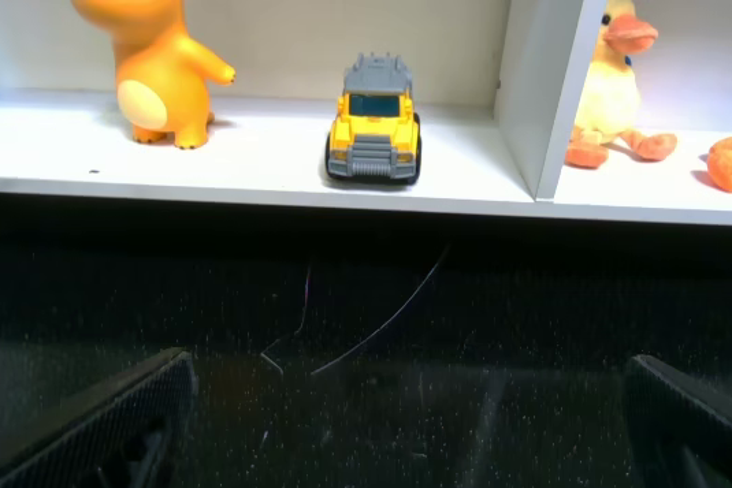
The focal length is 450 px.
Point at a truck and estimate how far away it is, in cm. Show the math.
Location: (374, 120)
Endpoints: (337, 114), (419, 121)
Size in pixels = sqrt((419 - 337)^2 + (121 - 114)^2) = 82 px
Real size: about 5.3 cm
Distance from the camera = focal length * real size / size in pixels = 450 * 5.3 / 82 = 29.1 cm
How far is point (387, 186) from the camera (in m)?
0.30
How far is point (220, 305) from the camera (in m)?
0.34
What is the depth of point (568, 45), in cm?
24.7
